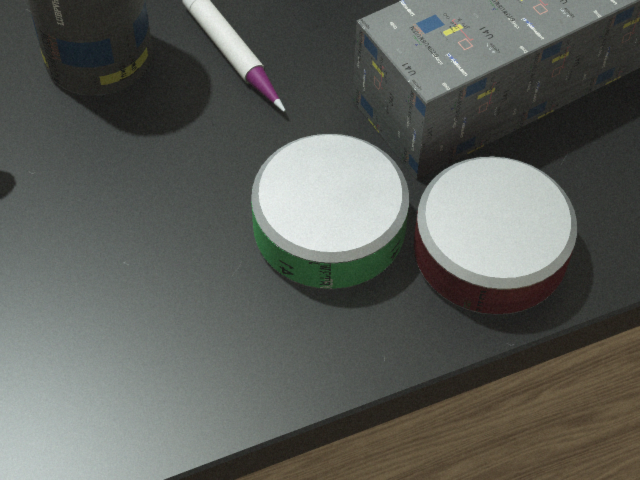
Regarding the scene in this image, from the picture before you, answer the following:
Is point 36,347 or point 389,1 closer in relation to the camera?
point 36,347

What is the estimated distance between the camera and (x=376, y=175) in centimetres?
66.5

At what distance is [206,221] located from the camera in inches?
27.15

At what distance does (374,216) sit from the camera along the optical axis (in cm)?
65.0

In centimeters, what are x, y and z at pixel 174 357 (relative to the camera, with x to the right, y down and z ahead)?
(-7.6, 6.1, 64.2)

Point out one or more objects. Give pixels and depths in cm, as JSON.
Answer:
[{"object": "can", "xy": [494, 235], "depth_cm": 64.4}]

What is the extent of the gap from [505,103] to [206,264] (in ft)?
0.63

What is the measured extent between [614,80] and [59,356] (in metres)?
0.37

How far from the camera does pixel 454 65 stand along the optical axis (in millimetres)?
662

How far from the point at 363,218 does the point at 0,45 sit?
0.885ft

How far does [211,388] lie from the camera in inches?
24.91

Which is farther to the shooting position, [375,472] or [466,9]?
[375,472]

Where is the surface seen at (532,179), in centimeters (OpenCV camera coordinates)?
(11.5, -3.3, 66.5)

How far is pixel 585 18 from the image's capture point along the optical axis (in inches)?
26.87

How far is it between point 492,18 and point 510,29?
12 millimetres

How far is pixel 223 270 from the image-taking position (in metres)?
0.67

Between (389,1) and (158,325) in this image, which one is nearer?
(158,325)

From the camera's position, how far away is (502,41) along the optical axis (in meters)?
0.67
